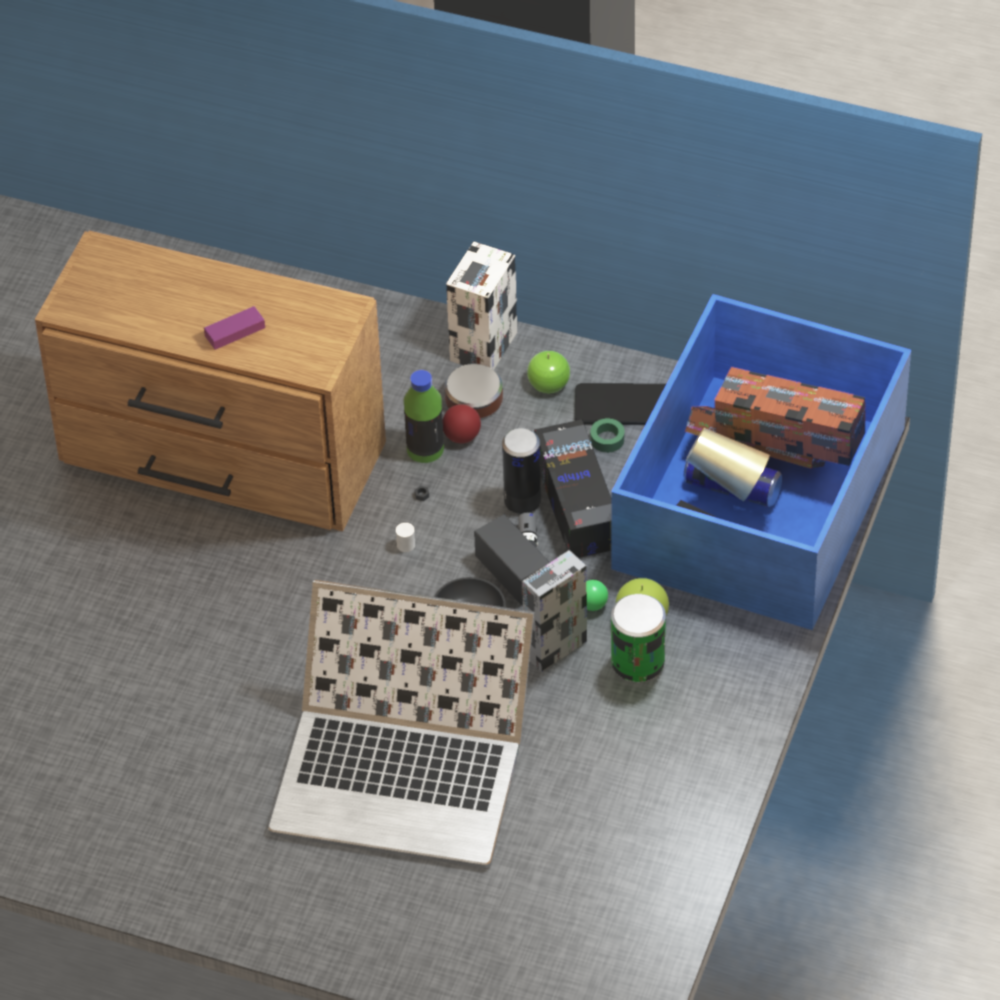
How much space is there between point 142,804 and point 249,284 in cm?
75.3

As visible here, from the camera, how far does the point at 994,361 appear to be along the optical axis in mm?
6579

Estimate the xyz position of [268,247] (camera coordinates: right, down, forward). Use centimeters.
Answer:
(-37.6, -41.0, 614.5)

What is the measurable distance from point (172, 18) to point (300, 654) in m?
1.129

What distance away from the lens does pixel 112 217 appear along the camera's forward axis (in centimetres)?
622.4

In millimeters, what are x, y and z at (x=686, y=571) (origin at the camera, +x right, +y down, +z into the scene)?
(260, 100, 5280)

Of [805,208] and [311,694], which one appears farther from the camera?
[805,208]

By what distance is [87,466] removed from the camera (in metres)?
5.469

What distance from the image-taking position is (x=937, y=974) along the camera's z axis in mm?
5771

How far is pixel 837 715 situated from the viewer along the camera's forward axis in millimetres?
6093

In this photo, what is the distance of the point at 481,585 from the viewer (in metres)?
5.307

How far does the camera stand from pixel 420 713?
16.898ft

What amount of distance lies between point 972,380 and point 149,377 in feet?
6.018

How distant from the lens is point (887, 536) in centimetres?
615.0

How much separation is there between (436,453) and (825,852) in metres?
0.972

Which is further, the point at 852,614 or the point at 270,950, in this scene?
the point at 852,614

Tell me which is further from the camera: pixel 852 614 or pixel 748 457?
pixel 852 614
